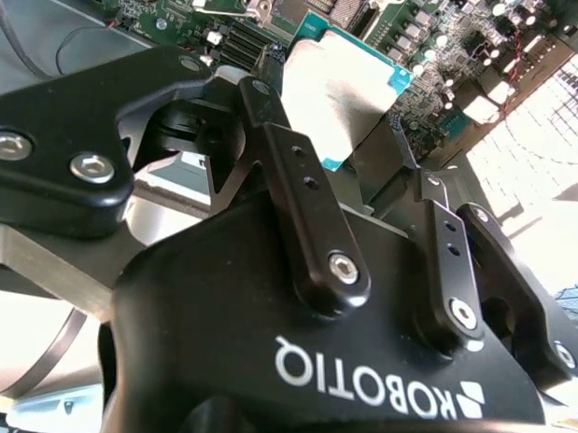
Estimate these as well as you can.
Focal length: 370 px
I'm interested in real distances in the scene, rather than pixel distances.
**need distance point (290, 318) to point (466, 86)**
12.1 inches

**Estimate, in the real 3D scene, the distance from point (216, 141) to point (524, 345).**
3.6 inches

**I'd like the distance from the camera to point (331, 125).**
5.4 inches

